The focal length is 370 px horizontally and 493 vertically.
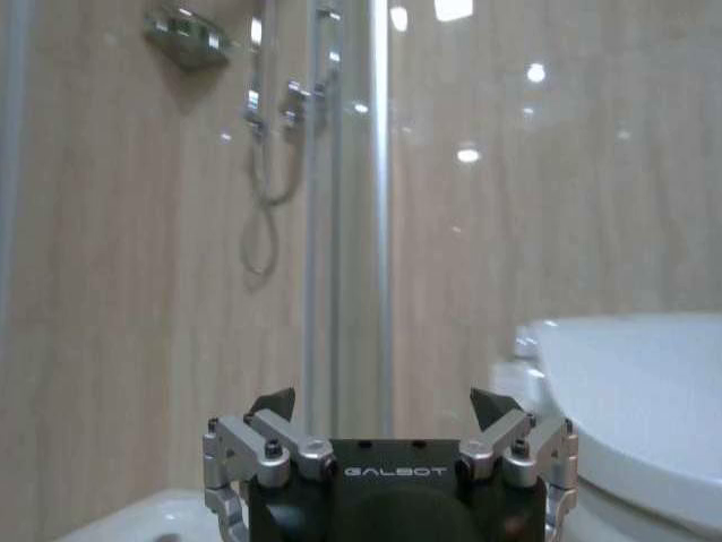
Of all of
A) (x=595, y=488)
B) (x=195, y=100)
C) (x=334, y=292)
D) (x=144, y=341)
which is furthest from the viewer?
(x=195, y=100)

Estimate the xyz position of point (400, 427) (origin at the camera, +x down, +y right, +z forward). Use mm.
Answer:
(352, 119, 1087)

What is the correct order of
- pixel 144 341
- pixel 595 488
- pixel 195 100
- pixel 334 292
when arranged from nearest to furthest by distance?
pixel 595 488 < pixel 334 292 < pixel 144 341 < pixel 195 100

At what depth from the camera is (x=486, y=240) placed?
1.110m

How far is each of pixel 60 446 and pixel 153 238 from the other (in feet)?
1.905

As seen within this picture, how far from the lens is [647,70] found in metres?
1.028

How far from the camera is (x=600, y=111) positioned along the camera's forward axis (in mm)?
1055

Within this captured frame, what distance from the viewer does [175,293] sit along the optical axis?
1439 millimetres

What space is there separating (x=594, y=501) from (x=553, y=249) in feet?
2.329

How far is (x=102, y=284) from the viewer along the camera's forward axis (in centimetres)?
119.3

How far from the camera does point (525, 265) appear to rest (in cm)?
106.1

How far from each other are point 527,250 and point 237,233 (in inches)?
40.03

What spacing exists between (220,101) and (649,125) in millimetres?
1500

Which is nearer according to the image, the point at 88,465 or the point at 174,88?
the point at 88,465

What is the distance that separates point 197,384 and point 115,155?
2.166 feet

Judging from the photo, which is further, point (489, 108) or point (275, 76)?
point (275, 76)

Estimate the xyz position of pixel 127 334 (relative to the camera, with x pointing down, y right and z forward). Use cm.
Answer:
(16.4, -80.3, 126.1)

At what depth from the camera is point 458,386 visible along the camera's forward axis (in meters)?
1.062

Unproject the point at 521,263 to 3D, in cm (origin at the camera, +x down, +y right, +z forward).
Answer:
(-1.6, 47.2, 106.5)

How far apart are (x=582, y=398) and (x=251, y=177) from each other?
1.236m

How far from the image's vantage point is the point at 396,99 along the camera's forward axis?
4.204 feet

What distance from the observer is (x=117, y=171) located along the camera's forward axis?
126.7 centimetres

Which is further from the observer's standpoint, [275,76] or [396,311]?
[275,76]
